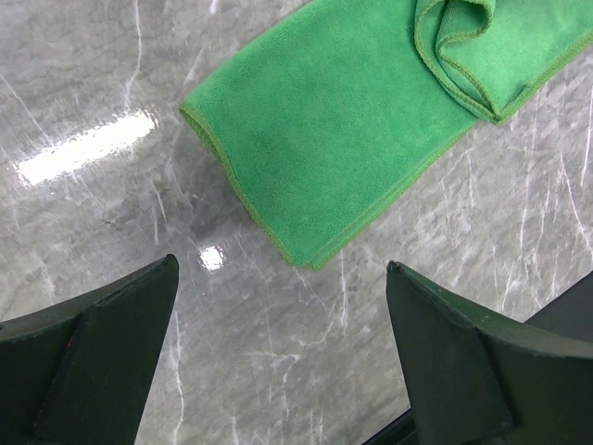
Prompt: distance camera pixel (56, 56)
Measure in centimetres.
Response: 20.1cm.

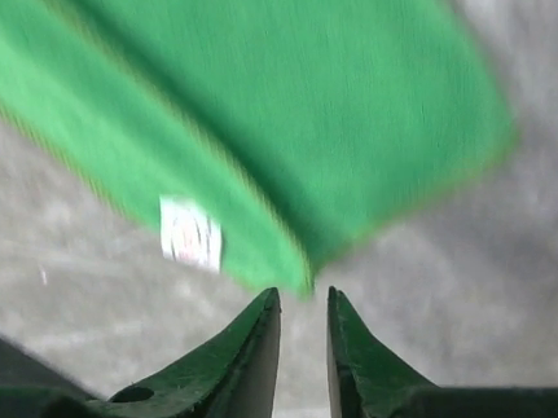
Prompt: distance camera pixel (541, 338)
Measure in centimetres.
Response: 21.5cm.

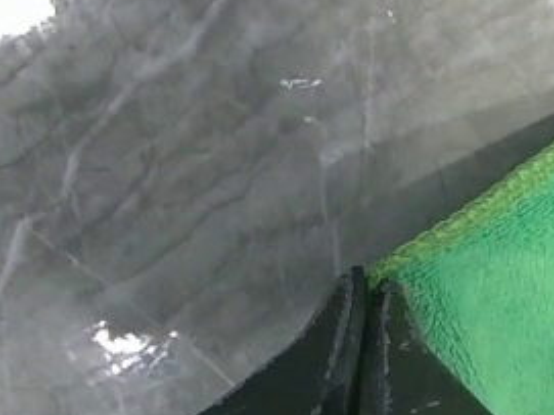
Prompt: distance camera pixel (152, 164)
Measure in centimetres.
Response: 15.6cm.

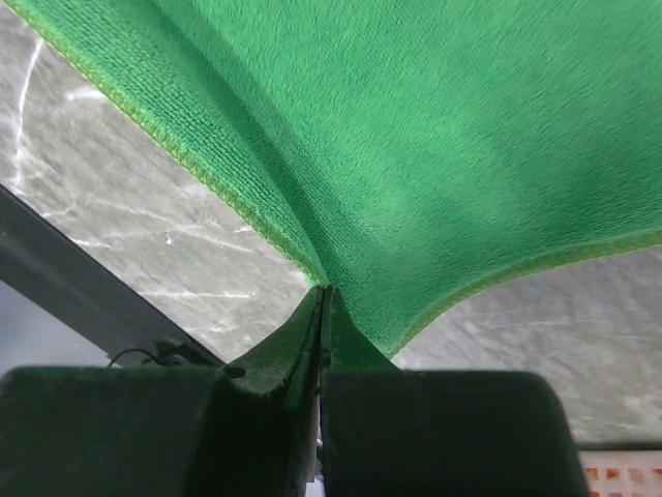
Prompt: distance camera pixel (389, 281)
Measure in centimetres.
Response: 16.7cm.

